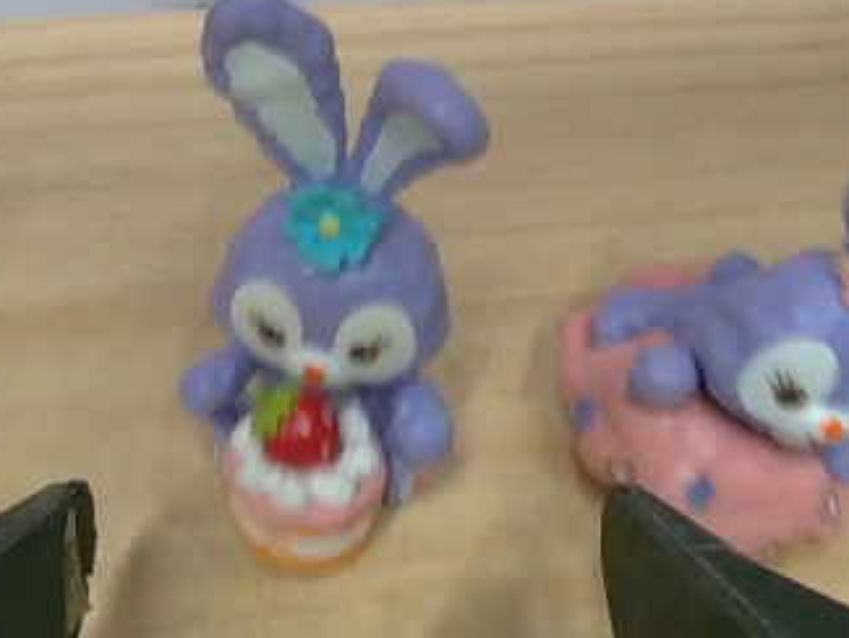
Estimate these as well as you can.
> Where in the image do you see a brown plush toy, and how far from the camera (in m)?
Not found.
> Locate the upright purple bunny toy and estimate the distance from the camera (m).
[317, 330], 0.154 metres
